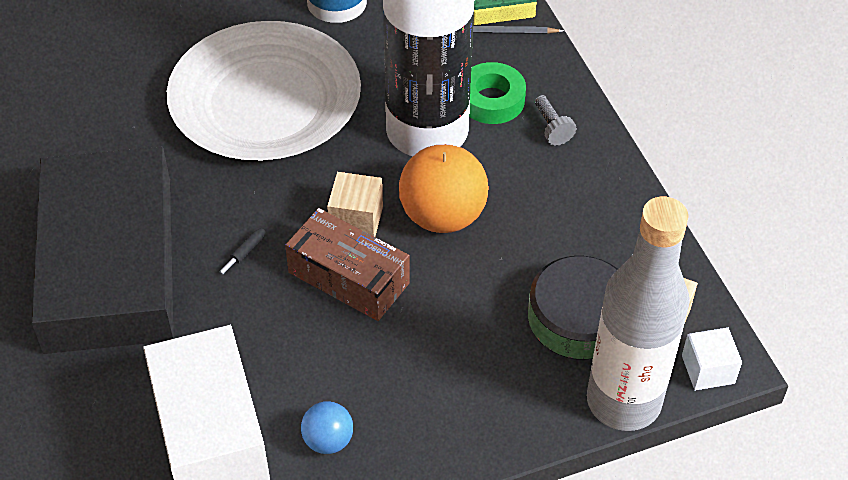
Of the box located at (206,408) and the roll of tape, the lower depth value goes to the box.
From where the picture was taken, the bottle located at (641,323) is about 98 centimetres away.
The width of the bottle located at (641,323) is 6 centimetres.
